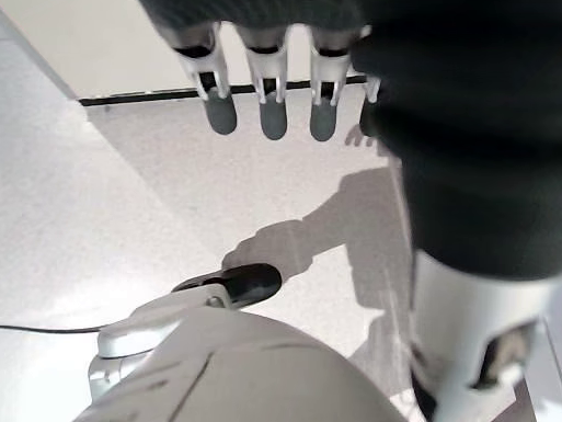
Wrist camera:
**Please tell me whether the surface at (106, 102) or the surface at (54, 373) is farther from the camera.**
the surface at (106, 102)

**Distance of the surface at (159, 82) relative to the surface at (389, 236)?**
about 51.7 cm

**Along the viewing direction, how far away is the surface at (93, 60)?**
about 58.8 cm

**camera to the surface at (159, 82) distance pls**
about 65.9 cm

